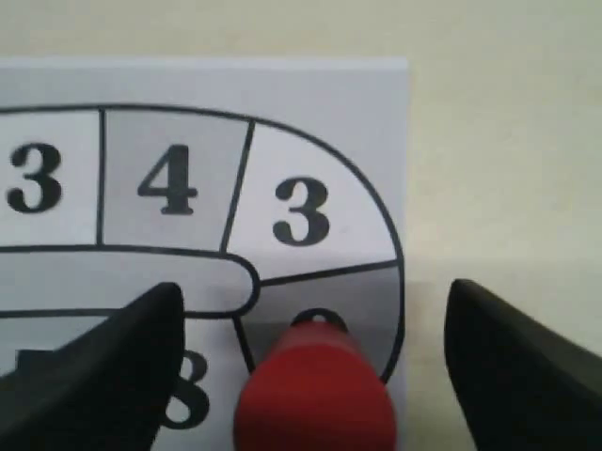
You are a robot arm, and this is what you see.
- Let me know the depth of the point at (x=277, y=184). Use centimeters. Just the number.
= 15.5
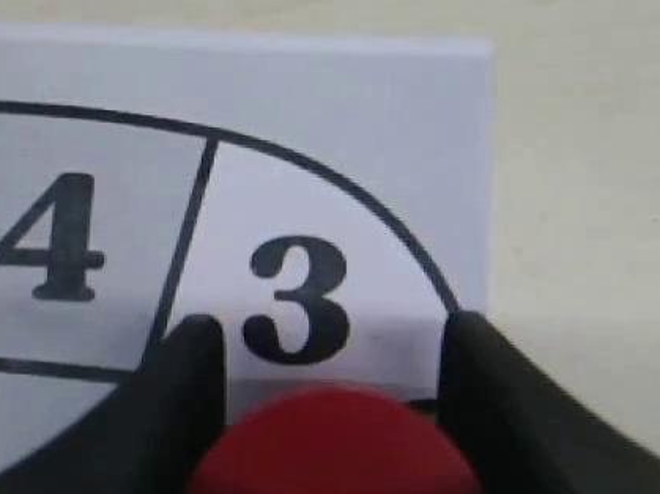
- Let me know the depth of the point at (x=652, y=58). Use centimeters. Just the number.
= 14.8
